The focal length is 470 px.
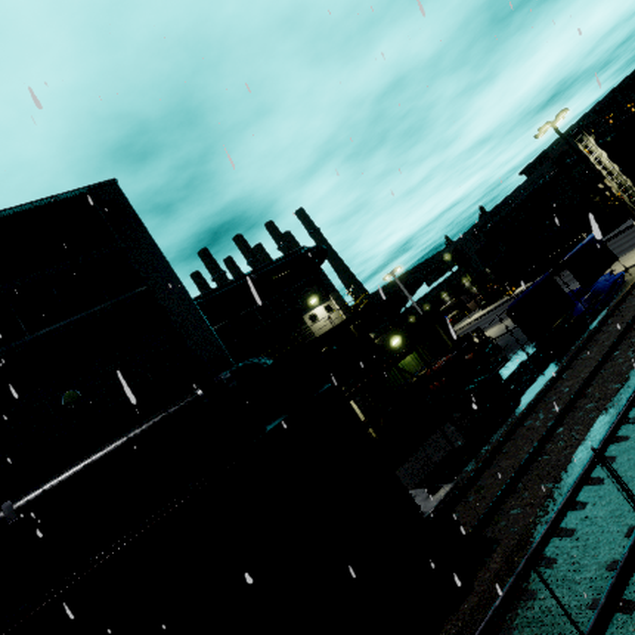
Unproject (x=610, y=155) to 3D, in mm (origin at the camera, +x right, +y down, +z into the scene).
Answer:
(38588, -21315, 58301)

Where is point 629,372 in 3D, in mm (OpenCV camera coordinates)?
(9649, 1640, 14312)

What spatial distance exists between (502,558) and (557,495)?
1954 millimetres

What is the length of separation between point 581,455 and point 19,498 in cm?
1324

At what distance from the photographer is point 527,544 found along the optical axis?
10.1 meters

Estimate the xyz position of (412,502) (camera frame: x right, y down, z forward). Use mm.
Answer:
(2078, 3878, 10423)

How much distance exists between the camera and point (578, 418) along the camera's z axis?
13.7 metres

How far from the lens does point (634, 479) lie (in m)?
9.45

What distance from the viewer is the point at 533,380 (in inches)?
796

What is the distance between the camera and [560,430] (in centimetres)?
1371

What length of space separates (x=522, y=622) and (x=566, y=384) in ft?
34.6

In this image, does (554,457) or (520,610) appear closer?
(520,610)

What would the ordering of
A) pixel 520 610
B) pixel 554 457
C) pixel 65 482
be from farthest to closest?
pixel 554 457
pixel 65 482
pixel 520 610

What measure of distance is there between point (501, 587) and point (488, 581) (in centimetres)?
62

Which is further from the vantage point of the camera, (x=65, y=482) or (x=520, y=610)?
(x=65, y=482)

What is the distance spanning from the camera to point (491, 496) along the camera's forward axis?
516 inches

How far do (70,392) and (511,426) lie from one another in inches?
564

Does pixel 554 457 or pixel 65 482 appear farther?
pixel 554 457

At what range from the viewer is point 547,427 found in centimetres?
1462

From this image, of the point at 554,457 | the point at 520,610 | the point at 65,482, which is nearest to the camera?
the point at 520,610

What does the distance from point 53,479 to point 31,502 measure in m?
0.62

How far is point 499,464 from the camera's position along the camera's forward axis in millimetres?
14621

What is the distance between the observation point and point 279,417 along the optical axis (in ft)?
34.7
